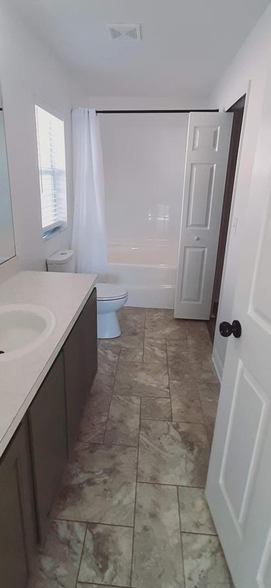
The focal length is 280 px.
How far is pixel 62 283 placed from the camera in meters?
1.65

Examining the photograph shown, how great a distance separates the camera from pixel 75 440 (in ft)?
5.38

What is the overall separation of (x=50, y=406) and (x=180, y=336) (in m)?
1.81

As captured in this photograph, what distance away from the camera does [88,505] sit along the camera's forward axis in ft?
4.67

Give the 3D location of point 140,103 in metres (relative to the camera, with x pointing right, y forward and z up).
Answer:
(0.06, 3.18, 2.36)

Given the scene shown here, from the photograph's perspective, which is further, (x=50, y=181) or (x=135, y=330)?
(x=135, y=330)

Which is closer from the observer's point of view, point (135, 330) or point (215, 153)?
point (215, 153)

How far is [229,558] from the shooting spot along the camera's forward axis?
120 cm

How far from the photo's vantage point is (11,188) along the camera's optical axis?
5.22ft

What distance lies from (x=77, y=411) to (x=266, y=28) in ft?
7.58

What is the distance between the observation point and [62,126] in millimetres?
2384

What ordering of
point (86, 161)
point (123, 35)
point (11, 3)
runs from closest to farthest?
point (11, 3) → point (123, 35) → point (86, 161)

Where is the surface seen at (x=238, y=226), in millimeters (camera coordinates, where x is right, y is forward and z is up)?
(690, 1838, 464)

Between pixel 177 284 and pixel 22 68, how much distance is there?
2.20 meters

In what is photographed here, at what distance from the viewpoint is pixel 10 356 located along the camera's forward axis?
40.4 inches

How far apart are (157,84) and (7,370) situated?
2.98 m

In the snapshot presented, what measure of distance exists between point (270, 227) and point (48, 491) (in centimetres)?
126

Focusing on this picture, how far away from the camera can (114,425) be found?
1.82 metres

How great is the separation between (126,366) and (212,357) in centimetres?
73

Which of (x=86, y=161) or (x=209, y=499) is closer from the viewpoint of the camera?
(x=209, y=499)

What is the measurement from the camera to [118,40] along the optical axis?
171 cm

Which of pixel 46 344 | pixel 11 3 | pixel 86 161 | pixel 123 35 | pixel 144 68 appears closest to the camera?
pixel 46 344

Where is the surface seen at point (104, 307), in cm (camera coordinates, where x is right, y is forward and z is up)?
(-27, 245, -9)
